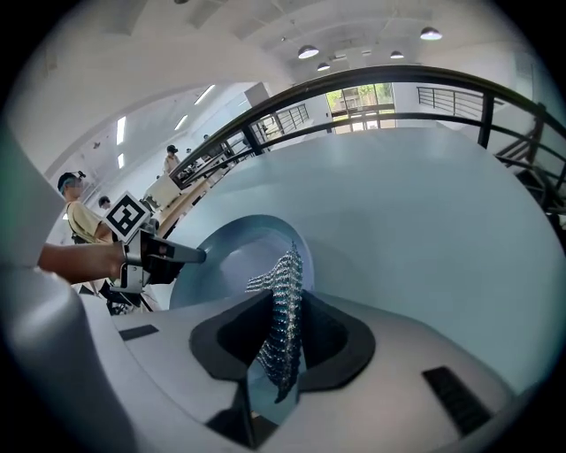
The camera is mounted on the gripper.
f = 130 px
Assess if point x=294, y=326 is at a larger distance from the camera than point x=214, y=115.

no

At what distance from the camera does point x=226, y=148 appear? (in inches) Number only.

101.2

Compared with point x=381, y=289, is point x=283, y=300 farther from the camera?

no

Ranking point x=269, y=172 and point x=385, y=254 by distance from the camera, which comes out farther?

point x=269, y=172

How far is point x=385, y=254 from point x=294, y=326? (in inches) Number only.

5.4

